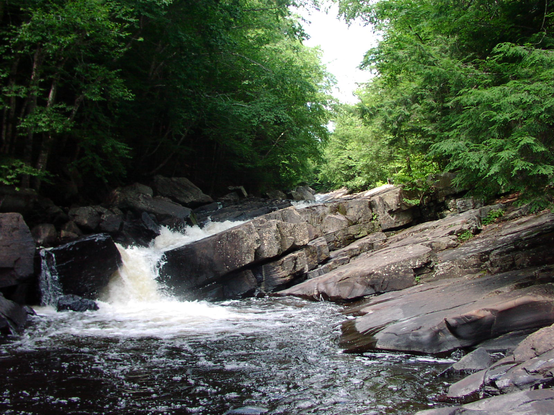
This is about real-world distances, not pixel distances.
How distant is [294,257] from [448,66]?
6645 millimetres

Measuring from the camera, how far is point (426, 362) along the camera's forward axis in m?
5.23

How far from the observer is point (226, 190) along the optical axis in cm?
2439

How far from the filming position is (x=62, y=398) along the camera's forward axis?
176 inches

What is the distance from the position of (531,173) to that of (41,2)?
12.0 m

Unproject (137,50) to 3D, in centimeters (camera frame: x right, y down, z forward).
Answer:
(-583, -659, 1598)

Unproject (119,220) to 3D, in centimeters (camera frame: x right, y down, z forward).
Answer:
(-524, 42, 1272)

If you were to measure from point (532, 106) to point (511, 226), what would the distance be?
4.73 m

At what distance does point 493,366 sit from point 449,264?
514 centimetres

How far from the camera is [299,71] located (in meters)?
18.9

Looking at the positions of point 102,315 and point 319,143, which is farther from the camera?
point 319,143

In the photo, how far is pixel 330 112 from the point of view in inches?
1062

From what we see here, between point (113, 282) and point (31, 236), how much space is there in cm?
226

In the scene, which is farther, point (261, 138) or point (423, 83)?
point (261, 138)

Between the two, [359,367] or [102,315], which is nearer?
[359,367]

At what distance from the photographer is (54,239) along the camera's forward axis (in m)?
11.0

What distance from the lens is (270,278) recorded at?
1148cm

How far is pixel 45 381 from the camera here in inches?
194

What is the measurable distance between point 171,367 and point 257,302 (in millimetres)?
4934

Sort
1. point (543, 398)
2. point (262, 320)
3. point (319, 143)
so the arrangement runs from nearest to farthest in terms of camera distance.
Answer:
1. point (543, 398)
2. point (262, 320)
3. point (319, 143)

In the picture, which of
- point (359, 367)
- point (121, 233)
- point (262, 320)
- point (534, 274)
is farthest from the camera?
point (121, 233)

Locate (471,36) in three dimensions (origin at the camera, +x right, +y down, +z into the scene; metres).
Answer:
(4.90, -4.33, 9.63)

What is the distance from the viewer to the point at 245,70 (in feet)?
61.4
